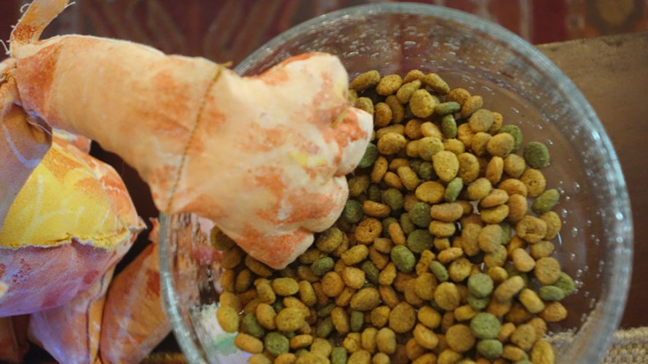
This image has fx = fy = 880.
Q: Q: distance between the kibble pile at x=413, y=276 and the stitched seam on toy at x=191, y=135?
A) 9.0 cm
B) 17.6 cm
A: A
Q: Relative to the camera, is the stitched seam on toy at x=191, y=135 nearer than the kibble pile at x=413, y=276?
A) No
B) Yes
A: B
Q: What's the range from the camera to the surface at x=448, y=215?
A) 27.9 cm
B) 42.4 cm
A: A
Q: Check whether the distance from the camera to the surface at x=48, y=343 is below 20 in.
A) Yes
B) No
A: A
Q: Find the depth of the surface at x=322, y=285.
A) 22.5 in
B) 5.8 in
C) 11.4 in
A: C
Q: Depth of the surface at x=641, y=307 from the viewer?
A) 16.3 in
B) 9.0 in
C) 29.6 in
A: A
